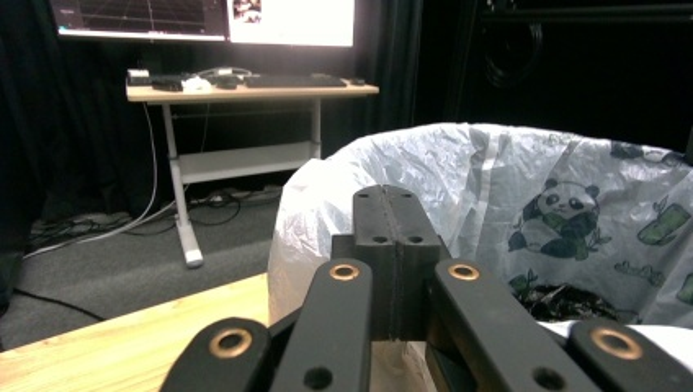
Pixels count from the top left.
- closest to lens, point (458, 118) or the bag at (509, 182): the bag at (509, 182)
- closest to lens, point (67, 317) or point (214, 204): point (67, 317)
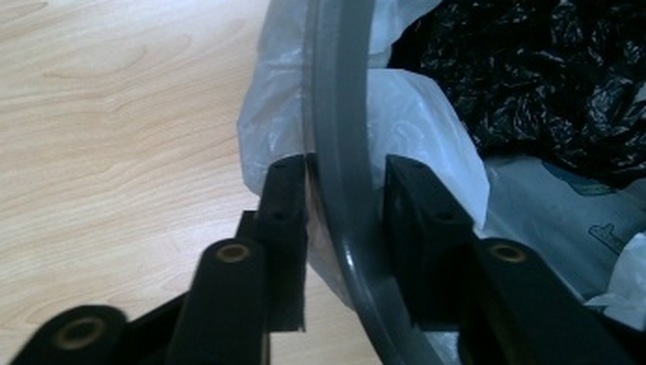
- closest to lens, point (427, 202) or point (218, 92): point (427, 202)
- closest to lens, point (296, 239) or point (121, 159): point (296, 239)
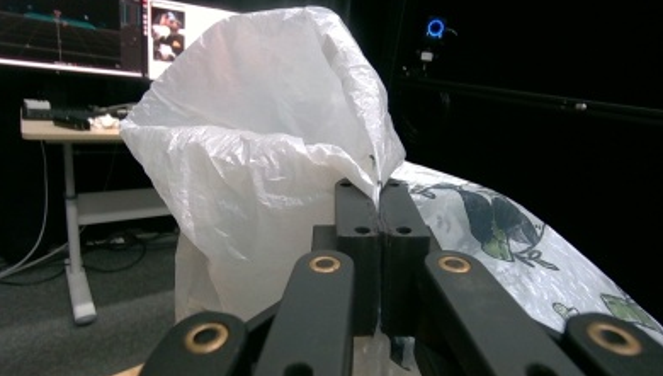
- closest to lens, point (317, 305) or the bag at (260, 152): point (317, 305)
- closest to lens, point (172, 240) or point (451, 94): point (451, 94)
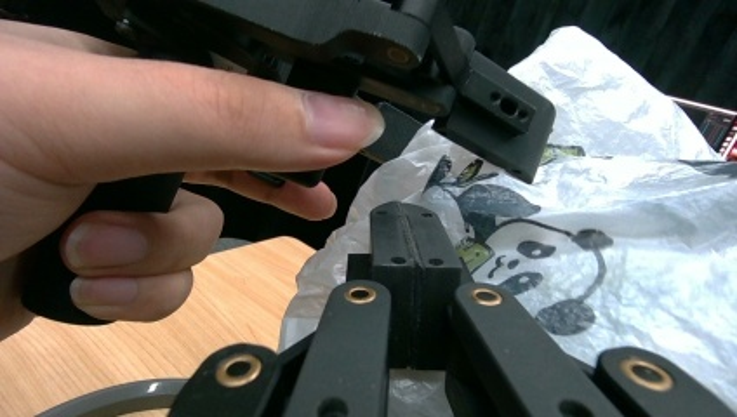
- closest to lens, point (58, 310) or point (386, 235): point (58, 310)
